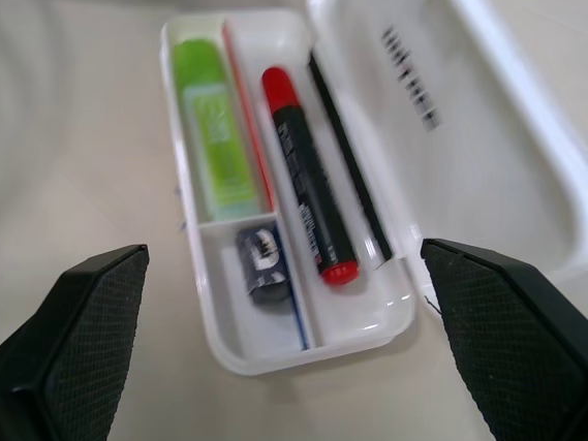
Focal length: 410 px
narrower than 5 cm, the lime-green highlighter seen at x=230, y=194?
yes
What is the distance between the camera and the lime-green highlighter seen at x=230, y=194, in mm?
about 185 mm
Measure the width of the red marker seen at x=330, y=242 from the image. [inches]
about 0.6 in
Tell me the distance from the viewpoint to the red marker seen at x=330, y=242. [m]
about 0.175 m
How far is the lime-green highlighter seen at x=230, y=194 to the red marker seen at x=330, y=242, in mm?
about 49 mm
